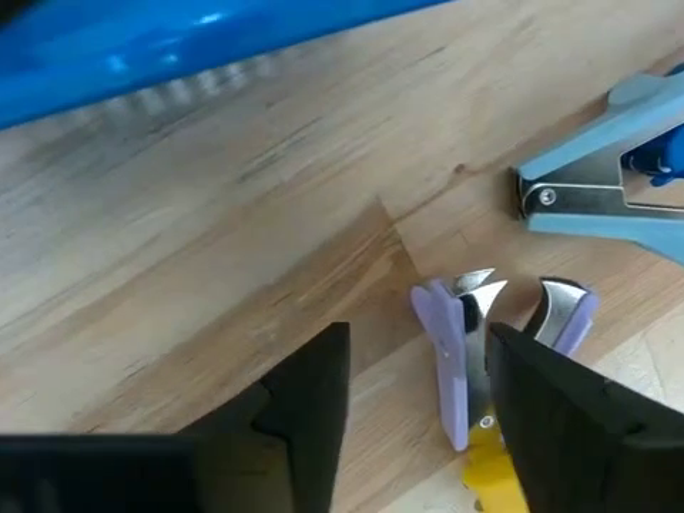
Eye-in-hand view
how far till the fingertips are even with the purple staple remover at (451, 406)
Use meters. Approx. 0.007 meters
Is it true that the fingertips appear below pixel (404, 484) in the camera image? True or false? False
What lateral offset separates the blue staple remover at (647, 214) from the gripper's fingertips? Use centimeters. 5.9 centimeters right
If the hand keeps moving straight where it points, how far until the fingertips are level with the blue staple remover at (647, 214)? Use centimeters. Approx. 2.0 centimeters
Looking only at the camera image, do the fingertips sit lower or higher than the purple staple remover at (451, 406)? Higher
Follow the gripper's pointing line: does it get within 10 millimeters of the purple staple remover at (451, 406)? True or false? False
